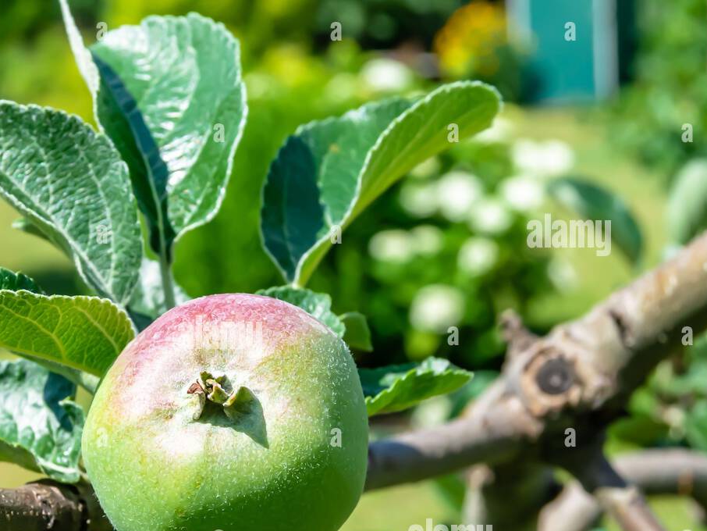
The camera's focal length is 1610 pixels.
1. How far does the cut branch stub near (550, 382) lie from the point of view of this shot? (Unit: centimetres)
About 44.3 cm from the camera.
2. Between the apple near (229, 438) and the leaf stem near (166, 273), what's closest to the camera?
The apple is the nearer one.
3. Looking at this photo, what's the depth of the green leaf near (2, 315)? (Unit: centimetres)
Roughly 34.7 cm.
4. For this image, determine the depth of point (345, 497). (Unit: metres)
It's roughly 0.332 m from the lens.
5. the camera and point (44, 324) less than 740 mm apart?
yes
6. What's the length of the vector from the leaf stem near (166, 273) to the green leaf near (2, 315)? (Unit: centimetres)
Close to 6.3 cm.
